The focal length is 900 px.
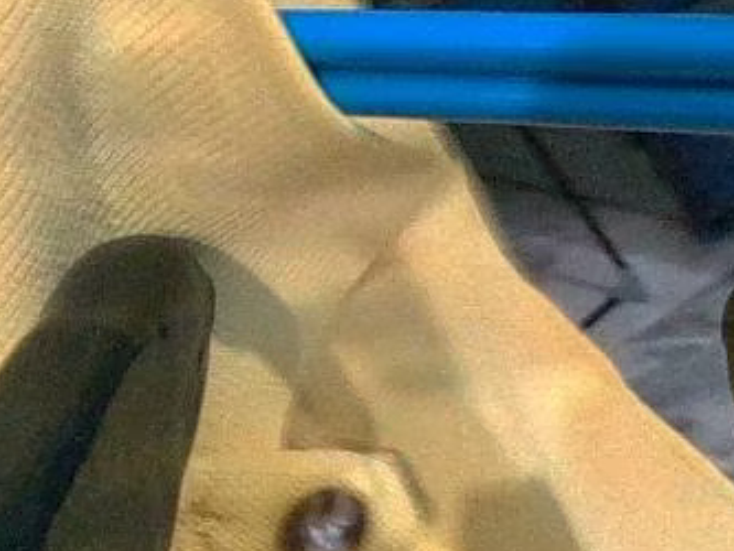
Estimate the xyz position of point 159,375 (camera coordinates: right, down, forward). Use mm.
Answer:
(-18, 9, 79)

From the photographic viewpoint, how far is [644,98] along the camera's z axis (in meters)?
0.08

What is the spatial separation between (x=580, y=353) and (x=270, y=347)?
0.188 ft

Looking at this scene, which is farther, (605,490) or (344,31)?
(605,490)

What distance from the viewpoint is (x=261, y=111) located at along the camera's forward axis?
0.09 metres

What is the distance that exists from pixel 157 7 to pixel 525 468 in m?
0.08

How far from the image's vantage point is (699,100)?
0.08 m

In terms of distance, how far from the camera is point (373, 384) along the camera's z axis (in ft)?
0.39

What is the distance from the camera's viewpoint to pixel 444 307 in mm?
120

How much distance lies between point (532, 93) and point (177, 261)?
0.04m

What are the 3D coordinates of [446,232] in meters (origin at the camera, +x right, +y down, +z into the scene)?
(0.011, -0.006, 0.118)

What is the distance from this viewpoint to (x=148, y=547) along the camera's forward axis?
0.260 feet

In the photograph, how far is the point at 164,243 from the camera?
0.09 m

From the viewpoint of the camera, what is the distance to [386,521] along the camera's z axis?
12.1 cm

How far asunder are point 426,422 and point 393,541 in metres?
0.02

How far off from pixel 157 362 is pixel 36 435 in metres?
0.01

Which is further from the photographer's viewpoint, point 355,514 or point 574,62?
point 355,514

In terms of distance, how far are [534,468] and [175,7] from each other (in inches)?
3.21

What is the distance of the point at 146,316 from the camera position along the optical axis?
0.08 metres

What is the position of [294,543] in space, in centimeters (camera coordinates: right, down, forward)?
(-0.9, 3.5, 11.6)
